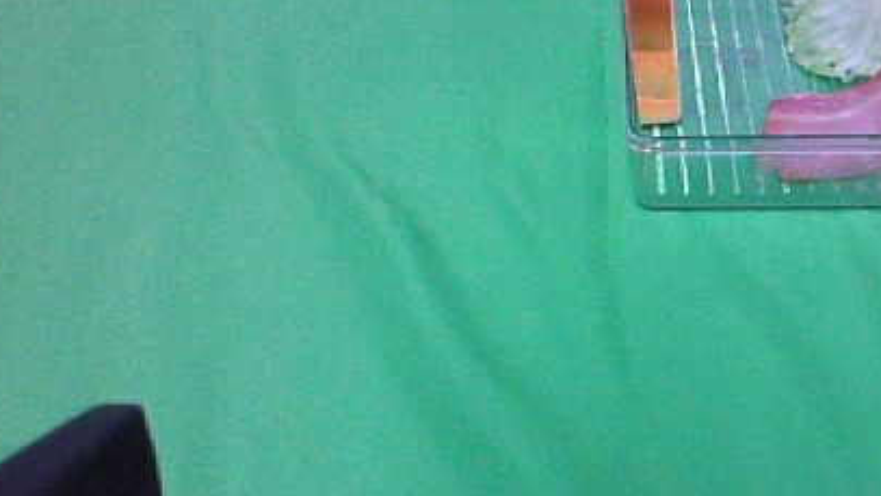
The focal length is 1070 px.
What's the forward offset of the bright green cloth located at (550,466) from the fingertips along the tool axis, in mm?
223
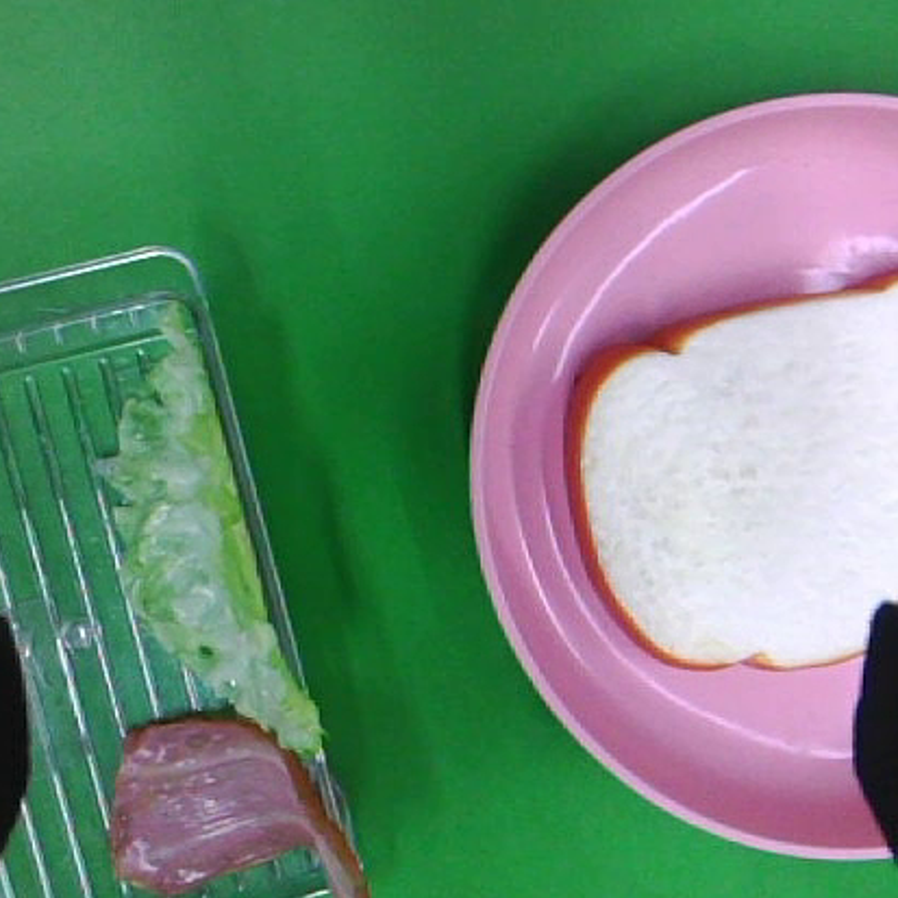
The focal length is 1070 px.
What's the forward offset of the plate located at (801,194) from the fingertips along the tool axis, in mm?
211
